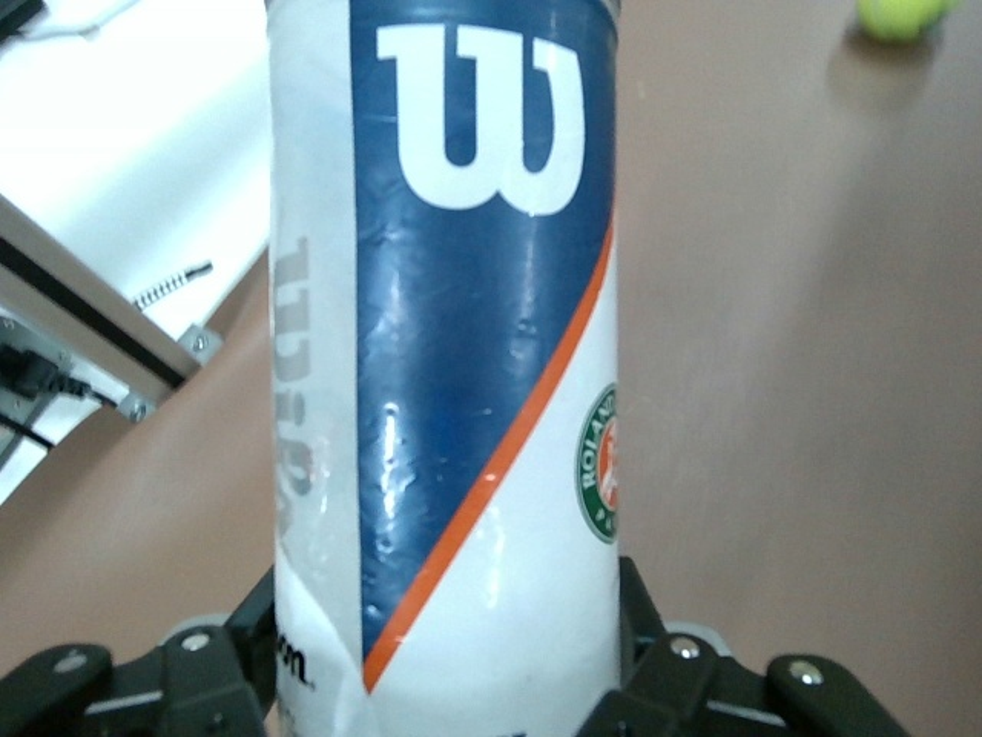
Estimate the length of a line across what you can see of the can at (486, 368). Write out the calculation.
Physical span ~ 6.1 cm
Edges: (274, 368), (616, 368)
Apparent span = 616 - 274 = 342 px
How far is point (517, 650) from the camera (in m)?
0.10
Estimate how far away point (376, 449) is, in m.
0.10
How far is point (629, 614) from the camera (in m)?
0.12
